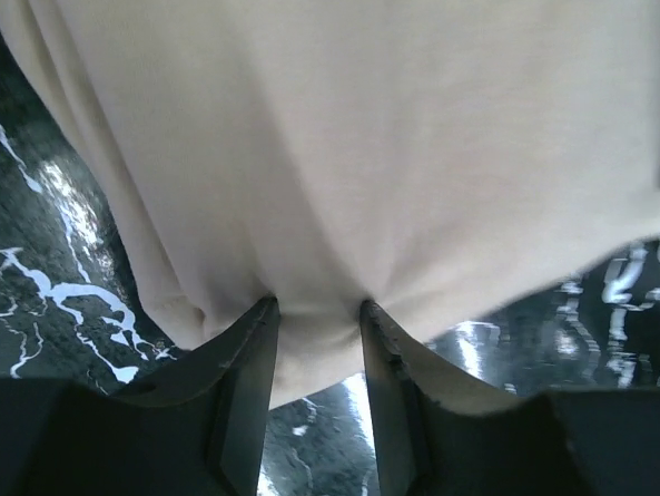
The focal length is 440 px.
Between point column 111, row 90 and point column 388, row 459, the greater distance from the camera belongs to point column 111, row 90.
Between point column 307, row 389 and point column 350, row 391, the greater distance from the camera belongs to point column 350, row 391.
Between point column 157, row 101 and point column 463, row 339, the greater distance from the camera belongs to point column 463, row 339.
